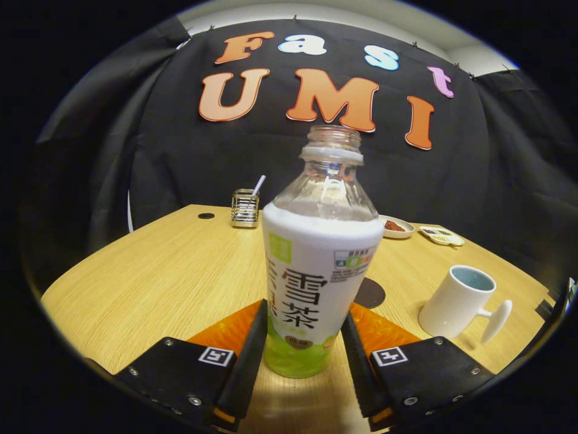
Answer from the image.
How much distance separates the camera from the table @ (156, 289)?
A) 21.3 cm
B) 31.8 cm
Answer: A) 21.3 cm
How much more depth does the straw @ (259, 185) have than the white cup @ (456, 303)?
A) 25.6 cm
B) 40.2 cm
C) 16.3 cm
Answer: B) 40.2 cm
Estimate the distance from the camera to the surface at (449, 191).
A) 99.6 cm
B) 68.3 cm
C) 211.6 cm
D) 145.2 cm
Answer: B) 68.3 cm
